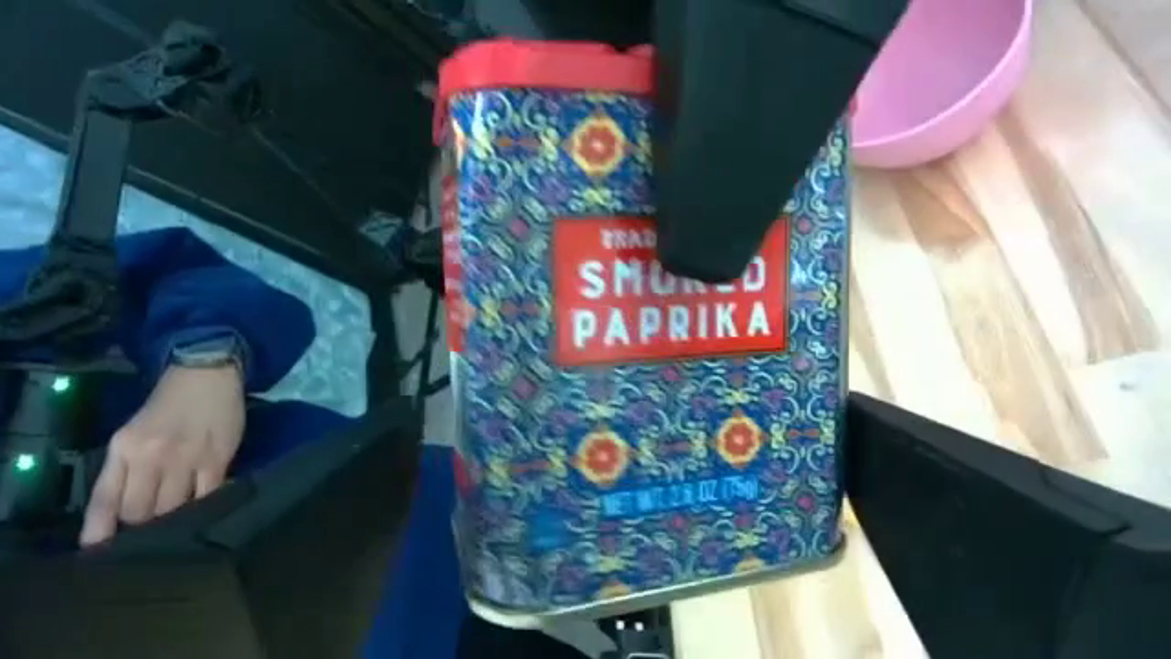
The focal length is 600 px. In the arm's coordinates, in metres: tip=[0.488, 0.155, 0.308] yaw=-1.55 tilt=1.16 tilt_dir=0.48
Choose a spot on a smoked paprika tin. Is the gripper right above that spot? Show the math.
Smoked paprika tin: pixel (648, 383)
Where the gripper would land: (1061, 615)
Error right in the image ≈ 0.019 m (as if seen from straight overhead; perspective puts the point's pixel left of the landing spot)
Error up in the image ≈ -0.006 m (as if seen from straight overhead; perspective puts the point's pixel above the landing spot)
Image right, in the arm's axes = (cos(yaw), sin(yaw)) = (cos(-1.55), sin(-1.55)) = (0.021, -1.000)
Image up, in the arm's axes = (-sin(yaw), cos(yaw)) = (1.000, 0.021)
Move = error right × image right + error up × image up = 0.019 × (0.021, -1.000) + (-0.006) × (1.000, 0.021) = (-0.006, -0.019) m
New position = tip + move = (0.488, 0.155) + (-0.006, -0.019) = (0.482, 0.136) m
Length of the move = √((-0.006)² + (-0.019)²) = 0.01992 m
Lined up (within 0.02 m)? 0.01992 < 0.02, so yes
